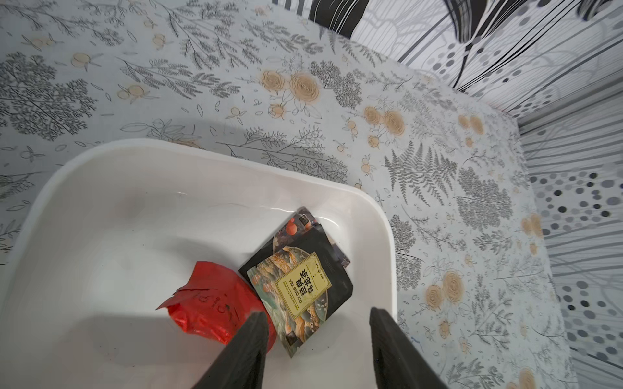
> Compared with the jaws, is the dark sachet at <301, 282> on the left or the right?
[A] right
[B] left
[B]
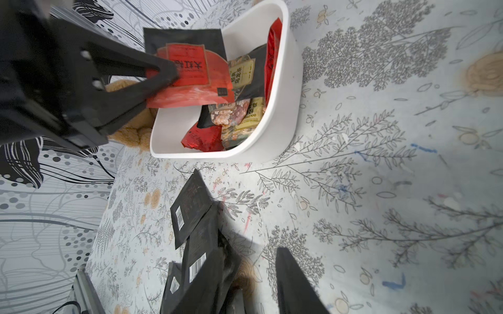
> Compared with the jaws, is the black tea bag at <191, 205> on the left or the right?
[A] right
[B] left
[B]
